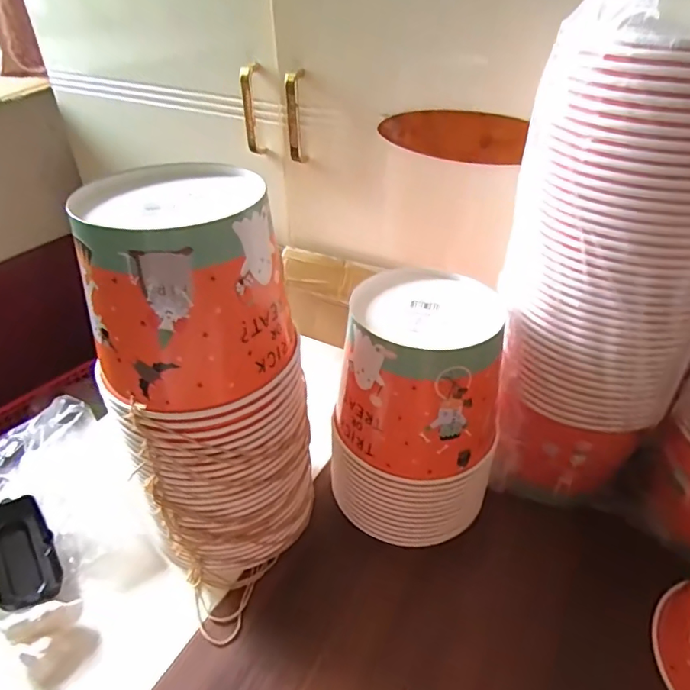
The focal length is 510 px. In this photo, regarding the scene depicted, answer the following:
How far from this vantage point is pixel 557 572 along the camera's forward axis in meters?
0.457

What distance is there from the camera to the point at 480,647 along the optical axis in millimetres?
430

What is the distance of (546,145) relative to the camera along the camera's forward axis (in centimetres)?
38.1

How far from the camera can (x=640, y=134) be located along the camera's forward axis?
0.315 meters

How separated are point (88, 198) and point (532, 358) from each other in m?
0.371

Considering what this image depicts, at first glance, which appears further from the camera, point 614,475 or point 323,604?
point 614,475

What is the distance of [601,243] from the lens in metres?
0.360

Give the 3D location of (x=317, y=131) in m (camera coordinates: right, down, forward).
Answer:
(-0.034, -0.264, 0.635)

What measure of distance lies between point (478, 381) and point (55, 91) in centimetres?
90.7

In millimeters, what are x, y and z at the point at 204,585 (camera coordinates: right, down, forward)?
(-129, 219, 469)

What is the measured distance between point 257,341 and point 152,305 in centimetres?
7.7

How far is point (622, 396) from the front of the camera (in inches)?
16.67

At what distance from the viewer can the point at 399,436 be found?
433 mm

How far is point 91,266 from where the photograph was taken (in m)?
0.326

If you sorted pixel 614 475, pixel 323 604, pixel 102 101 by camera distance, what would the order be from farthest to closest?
pixel 102 101 → pixel 614 475 → pixel 323 604

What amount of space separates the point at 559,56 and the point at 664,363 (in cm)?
24.1

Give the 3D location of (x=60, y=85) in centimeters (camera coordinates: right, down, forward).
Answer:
(-49.7, -45.3, 89.8)

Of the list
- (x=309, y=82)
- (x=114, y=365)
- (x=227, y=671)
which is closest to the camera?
(x=114, y=365)

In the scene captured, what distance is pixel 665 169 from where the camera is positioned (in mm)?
316

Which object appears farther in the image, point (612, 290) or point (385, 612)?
point (385, 612)

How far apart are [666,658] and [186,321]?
458 mm

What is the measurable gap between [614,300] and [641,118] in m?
0.125

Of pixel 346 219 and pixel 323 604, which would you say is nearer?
pixel 323 604
